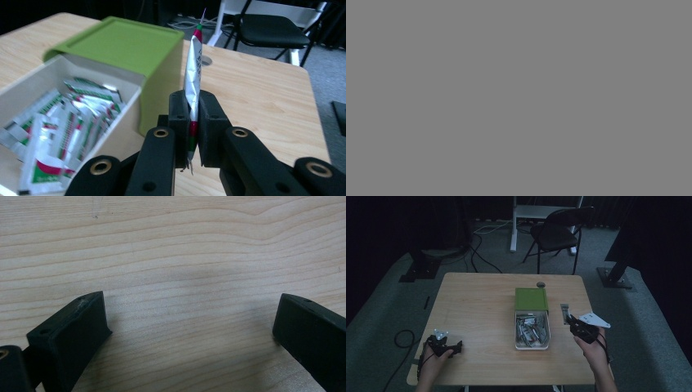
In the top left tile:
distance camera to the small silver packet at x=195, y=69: 9.8 cm
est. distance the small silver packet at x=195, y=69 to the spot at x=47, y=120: 19.8 cm
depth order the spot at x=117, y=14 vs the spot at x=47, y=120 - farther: the spot at x=117, y=14
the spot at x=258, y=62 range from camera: 45.4 cm
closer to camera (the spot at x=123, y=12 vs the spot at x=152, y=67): the spot at x=152, y=67
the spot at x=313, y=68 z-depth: 152.0 cm
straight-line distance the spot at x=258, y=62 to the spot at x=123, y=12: 143.7 cm
